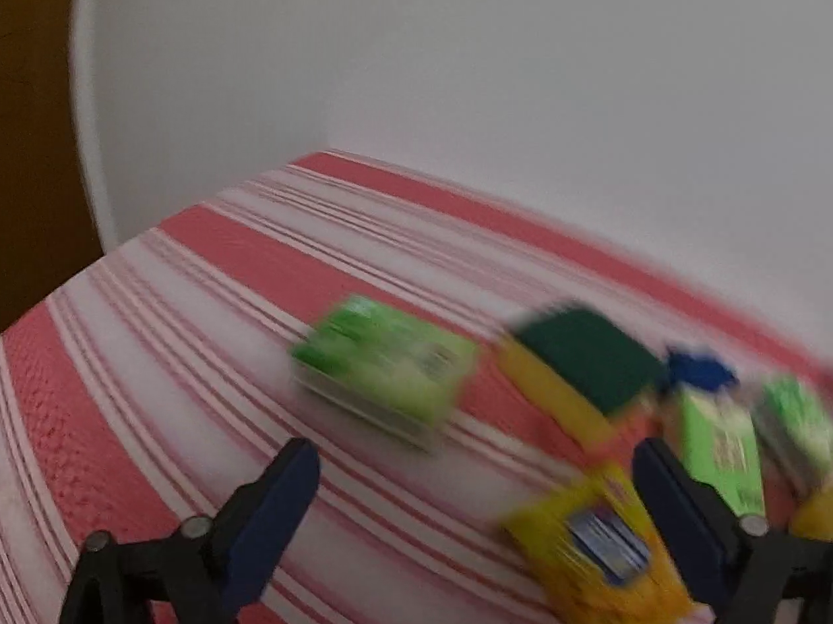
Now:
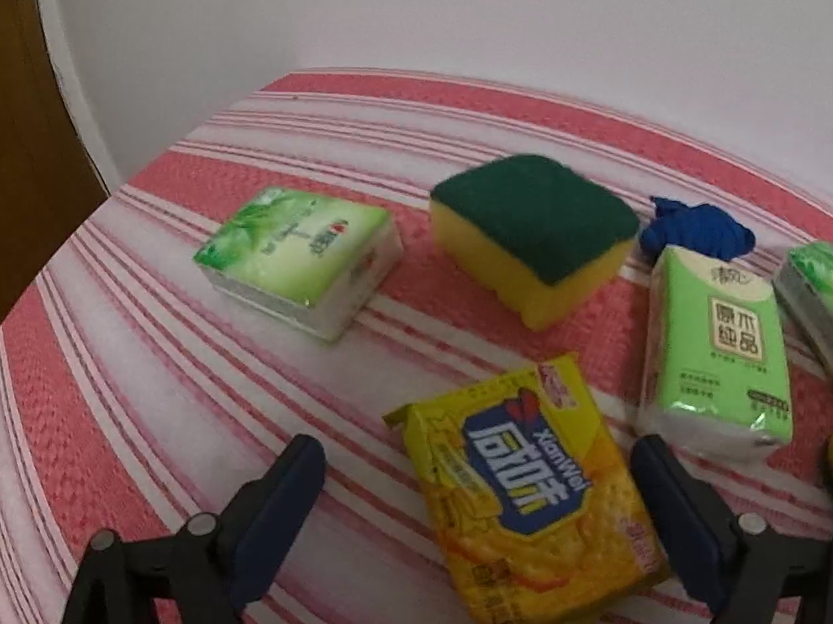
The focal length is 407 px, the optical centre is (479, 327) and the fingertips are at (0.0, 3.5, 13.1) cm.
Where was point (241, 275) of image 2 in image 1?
[354, 384]
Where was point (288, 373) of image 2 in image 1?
[391, 475]
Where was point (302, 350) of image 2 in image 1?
[402, 455]
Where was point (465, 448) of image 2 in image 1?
[570, 537]
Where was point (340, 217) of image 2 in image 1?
[438, 343]
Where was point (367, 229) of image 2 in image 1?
[462, 358]
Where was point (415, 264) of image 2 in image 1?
[485, 387]
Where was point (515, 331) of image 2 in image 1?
[571, 450]
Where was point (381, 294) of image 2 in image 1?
[462, 412]
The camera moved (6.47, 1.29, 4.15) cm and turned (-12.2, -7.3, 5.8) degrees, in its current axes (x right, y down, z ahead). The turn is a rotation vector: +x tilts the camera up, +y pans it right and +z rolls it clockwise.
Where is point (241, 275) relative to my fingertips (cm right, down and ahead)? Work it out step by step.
In image 1: (354, 384)
Lens distortion: too large to triangulate
Depth by eye ≈ 14.7 cm
Right of the camera ≈ -9.9 cm
Down from the camera ≈ -2.2 cm
Offset = (right, down, depth) − fingertips = (-9.9, -2.2, 14.7) − (0.0, 3.5, 13.1) = (-9.9, -5.7, 1.6) cm
Between the fingers? no
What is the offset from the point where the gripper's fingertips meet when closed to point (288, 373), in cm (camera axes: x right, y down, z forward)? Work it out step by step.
In image 1: (391, 475)
Lens distortion: large, but it mostly cancels out here
With the camera's turn undone = (391, 475) rotated by (12.2, 7.3, -5.8) degrees = (457, 386)
Disparity in x = 457 − 288 = 169 px
Pixels from centre = 457 − 479 = -22 px
Depth = (focal length × move right − pixels from centre × move ahead) / disparity = (407 × 6.47 − (-22) × 4.15) / 169 = (2633.29 − (-91.3)) / 169 = 2724.59 / 169 = 16.1 cm
Right of the camera ≈ -8.3 cm
Down from the camera ≈ 2.0 cm
Offset = (right, down, depth) − fingertips = (-8.3, 2.0, 16.1) − (0.0, 3.5, 13.1) = (-8.3, -1.5, 3.0) cm
Between the fingers? no
